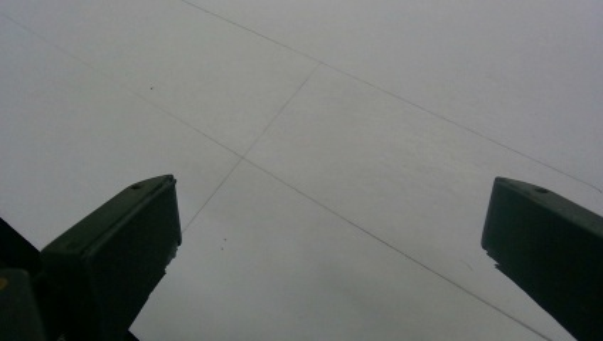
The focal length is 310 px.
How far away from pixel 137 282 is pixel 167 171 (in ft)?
0.443

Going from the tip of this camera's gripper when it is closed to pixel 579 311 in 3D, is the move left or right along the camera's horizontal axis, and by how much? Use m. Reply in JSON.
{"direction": "right", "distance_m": 0.049}

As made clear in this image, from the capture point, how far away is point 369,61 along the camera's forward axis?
0.224 metres

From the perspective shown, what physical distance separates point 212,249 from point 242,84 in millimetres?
116

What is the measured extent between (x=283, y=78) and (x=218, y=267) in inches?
5.25

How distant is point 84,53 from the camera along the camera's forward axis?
0.238 m

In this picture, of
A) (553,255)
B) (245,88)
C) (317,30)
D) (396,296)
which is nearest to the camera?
(553,255)

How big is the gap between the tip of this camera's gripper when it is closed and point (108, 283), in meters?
0.072

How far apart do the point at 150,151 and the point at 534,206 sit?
0.200m

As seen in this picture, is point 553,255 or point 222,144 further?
point 222,144

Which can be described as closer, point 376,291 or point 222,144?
point 376,291

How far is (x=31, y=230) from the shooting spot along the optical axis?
180 mm

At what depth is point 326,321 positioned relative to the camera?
0.155 m

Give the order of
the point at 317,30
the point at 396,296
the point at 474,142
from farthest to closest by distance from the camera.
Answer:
the point at 317,30 > the point at 474,142 > the point at 396,296

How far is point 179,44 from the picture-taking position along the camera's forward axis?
9.38 inches

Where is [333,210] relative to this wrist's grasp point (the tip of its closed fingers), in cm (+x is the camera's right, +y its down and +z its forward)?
(1.0, 1.7, 6.6)

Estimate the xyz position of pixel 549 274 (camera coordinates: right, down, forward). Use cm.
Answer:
(5.7, 2.4, 7.0)

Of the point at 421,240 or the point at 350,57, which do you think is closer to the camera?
the point at 421,240

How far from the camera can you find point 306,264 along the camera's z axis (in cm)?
16.7

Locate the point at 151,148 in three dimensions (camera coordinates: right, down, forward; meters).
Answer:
(-0.097, -0.014, 0.200)

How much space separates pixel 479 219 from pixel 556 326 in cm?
5.9

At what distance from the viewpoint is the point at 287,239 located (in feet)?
0.566

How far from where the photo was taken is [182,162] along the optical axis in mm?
195

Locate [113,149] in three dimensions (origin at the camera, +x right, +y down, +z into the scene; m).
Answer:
(-0.123, -0.013, 0.201)

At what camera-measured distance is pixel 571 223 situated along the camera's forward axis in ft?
0.211

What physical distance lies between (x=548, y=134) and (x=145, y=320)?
259mm

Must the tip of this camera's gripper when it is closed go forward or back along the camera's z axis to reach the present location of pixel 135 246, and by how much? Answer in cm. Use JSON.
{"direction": "back", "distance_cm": 4.4}
